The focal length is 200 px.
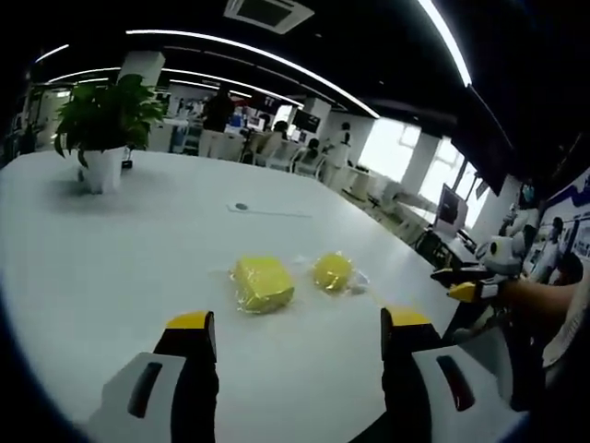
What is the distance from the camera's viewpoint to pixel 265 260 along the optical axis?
331 mm

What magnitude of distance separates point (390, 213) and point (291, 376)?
4823 mm

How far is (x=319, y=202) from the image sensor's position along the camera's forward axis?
0.896m

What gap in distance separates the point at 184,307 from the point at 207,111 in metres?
2.825

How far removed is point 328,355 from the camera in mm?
237

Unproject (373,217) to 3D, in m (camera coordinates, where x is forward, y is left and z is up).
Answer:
(3.946, -1.601, 0.099)

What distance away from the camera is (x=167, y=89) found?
379.0 centimetres

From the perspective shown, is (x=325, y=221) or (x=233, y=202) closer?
(x=233, y=202)

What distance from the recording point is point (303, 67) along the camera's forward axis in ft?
10.900

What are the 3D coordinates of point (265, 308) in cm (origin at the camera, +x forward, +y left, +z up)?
(28.1, 5.2, -13.5)

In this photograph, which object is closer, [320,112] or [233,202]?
[233,202]

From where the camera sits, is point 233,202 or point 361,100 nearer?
point 233,202

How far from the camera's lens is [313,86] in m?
4.890

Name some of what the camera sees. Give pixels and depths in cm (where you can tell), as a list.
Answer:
- square block (263,282): 28.4 cm
- potted plant (103,129)
- round block (333,271): 37.9 cm
- white table (111,277)

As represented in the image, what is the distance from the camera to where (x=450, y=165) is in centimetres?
360.2

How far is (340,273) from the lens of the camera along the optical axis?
0.380 meters

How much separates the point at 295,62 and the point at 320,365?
15.329 ft

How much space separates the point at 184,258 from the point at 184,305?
0.103m
